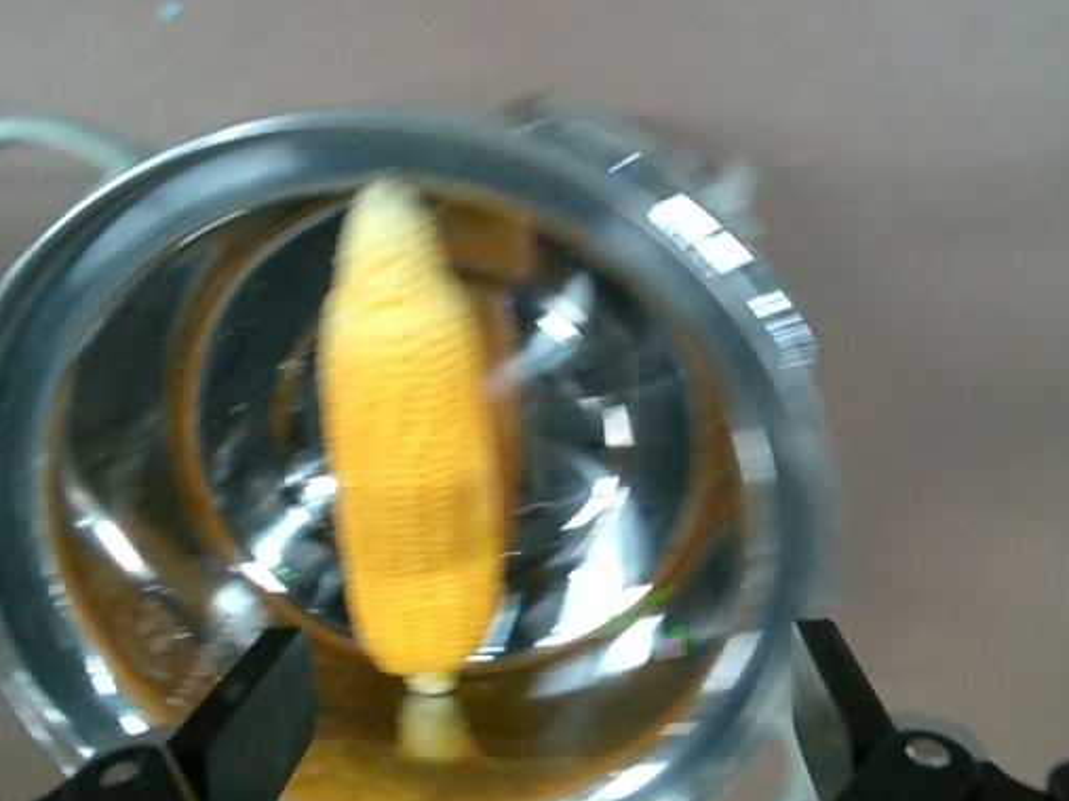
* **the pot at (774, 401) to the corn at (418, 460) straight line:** 4.1 inches
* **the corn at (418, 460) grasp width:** 2.0 inches
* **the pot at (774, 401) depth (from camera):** 8.7 inches
